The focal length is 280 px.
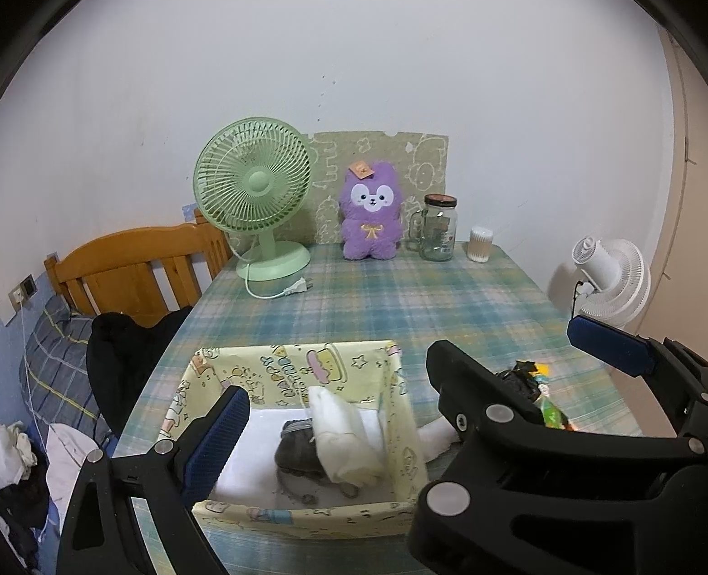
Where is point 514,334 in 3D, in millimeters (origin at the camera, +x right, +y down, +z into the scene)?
(254, 71, 386)

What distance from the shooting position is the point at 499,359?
0.34 meters

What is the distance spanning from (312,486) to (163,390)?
0.832 feet

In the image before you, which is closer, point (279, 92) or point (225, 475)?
point (225, 475)

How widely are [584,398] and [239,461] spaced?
0.44 metres

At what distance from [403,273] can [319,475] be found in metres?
0.42

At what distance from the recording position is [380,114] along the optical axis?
1.797ft

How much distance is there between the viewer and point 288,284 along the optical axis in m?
0.54

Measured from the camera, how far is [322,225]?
0.69 meters

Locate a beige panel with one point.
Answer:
[685, 221]

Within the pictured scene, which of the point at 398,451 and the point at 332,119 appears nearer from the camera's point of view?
the point at 398,451

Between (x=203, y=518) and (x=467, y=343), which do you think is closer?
(x=203, y=518)

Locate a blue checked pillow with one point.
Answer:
(55, 357)

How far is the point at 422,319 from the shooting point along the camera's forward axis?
0.43m

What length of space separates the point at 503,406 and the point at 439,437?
0.22 metres

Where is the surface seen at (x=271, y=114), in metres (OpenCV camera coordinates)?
(-0.189, -0.402, 0.536)

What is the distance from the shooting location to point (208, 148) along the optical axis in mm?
366

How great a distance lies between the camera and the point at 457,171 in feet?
2.02

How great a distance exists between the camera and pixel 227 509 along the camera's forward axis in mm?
115
